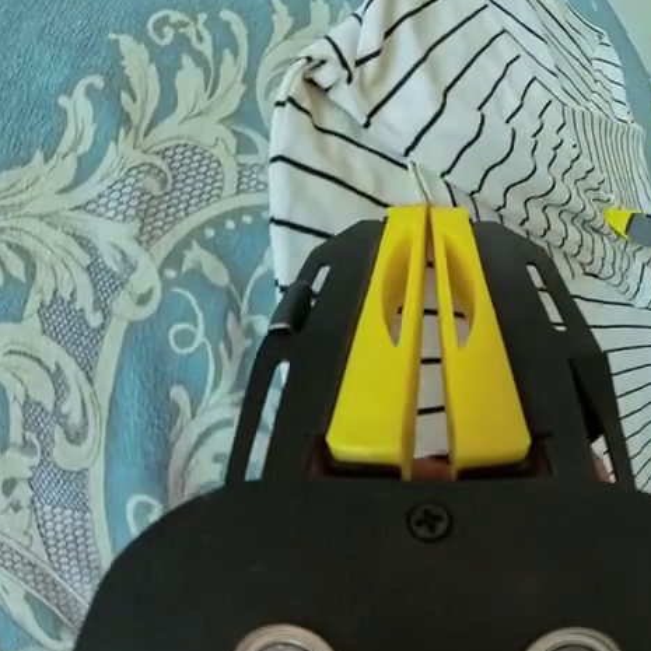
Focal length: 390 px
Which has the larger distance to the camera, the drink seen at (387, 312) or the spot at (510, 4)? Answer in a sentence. I can't see the drink here.
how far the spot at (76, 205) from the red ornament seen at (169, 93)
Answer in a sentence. I don't see the red ornament anywhere in the frame.
